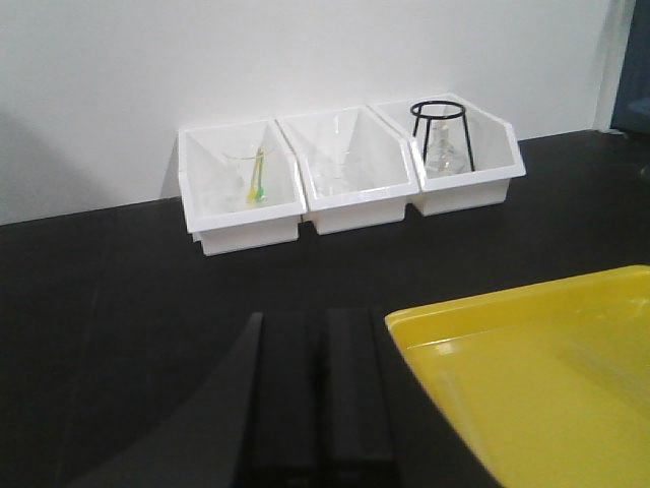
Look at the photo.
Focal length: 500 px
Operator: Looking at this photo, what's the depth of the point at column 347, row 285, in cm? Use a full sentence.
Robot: From the lens, the point at column 347, row 285 is about 60.8 centimeters away.
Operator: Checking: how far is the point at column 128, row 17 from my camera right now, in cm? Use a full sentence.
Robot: Seen from the camera, the point at column 128, row 17 lies at a depth of 71.5 centimeters.
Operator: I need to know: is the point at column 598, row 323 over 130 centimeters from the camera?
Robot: No.
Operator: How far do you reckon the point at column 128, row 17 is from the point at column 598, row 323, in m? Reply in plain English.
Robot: Straight-line distance, the point at column 128, row 17 to the point at column 598, row 323: 0.708 meters.
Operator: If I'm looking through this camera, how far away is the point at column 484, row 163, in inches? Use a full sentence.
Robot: Looking through the camera, the point at column 484, row 163 is about 30.7 inches away.
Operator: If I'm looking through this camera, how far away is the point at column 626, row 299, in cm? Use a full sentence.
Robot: Along the camera's viewing axis, the point at column 626, row 299 is 54.1 centimeters out.
